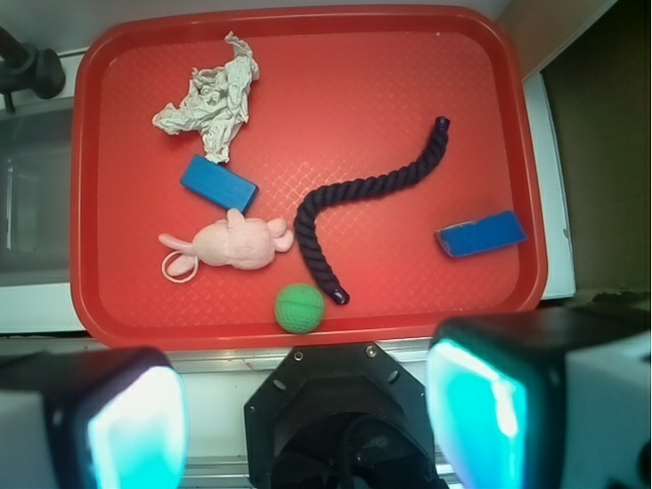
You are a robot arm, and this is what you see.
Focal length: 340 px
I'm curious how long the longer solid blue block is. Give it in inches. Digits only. 2.4
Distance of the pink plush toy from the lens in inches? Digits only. 9.9
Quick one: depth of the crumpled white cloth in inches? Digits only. 10.7
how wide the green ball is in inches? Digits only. 1.5
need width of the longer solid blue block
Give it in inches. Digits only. 1.1
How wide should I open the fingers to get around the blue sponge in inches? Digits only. 1.0
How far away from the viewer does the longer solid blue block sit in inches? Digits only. 10.7
